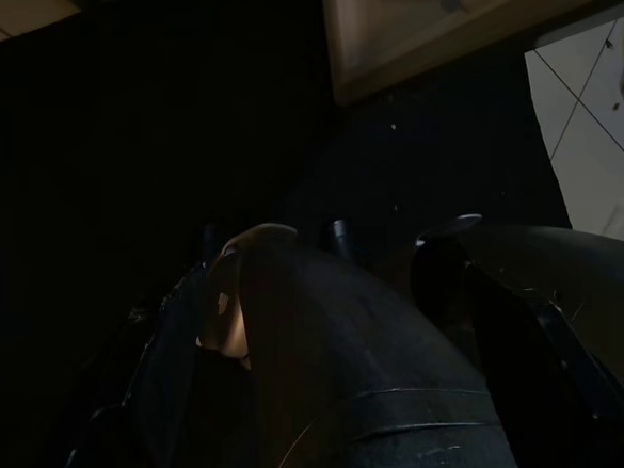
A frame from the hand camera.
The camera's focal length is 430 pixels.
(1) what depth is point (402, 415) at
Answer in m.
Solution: 0.120 metres
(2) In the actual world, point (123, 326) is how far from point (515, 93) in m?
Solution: 0.936 metres
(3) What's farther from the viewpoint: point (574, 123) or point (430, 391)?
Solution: point (574, 123)
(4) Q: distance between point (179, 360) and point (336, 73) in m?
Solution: 0.626 metres
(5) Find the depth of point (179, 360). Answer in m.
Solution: 0.089 metres
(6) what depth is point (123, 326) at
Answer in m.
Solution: 0.078 metres
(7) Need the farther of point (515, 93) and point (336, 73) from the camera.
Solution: point (515, 93)
